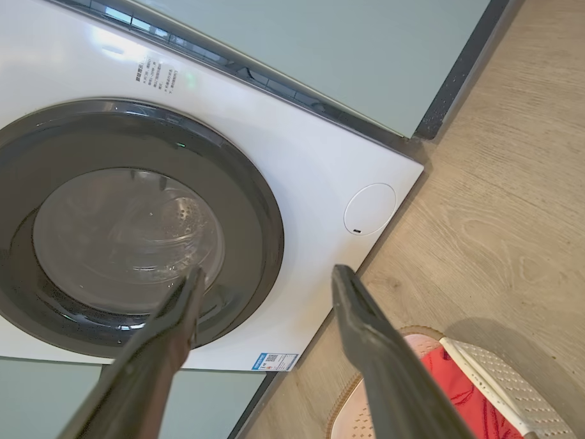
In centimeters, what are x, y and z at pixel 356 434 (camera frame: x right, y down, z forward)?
(10.3, 34.6, 50.8)

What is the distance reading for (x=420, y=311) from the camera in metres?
0.585

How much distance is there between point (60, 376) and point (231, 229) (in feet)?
1.619

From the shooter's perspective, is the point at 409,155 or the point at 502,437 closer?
the point at 502,437

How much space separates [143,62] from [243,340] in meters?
0.574

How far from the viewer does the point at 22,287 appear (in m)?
0.460

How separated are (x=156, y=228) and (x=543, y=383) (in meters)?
0.593

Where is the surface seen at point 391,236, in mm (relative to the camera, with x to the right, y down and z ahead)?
(207, 36, 684)

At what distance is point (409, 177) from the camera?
617 mm

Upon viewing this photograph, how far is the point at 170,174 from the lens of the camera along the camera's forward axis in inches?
17.72

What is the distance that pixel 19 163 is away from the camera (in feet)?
1.229

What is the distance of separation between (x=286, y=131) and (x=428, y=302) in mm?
387

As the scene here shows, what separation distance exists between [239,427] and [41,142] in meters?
0.927

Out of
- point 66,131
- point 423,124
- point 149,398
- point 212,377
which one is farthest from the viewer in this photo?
point 212,377

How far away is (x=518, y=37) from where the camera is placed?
0.555 meters

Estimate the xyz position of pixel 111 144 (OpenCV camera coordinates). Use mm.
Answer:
(-242, -101, 398)

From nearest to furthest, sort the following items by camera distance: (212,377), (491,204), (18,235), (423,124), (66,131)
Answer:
(66,131)
(18,235)
(491,204)
(423,124)
(212,377)

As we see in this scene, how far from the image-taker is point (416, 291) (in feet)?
1.975

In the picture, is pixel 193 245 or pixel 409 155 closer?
pixel 193 245

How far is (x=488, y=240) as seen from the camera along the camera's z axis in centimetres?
51.6

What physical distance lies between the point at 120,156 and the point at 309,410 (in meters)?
0.721

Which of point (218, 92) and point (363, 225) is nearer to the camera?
point (218, 92)

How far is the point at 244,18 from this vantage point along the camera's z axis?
1.358ft
